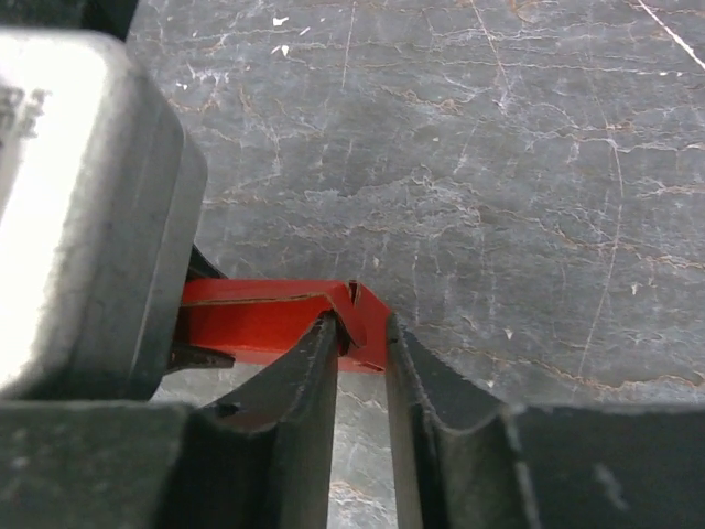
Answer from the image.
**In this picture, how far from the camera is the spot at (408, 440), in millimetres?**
83 mm.

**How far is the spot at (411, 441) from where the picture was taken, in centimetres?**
Roughly 7.7 cm.

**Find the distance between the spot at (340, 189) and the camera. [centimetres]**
The depth is 26.1 cm.

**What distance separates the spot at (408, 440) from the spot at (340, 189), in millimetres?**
Approximately 193 mm.

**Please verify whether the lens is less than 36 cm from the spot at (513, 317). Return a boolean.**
true

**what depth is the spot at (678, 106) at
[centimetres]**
Around 22.3 cm.

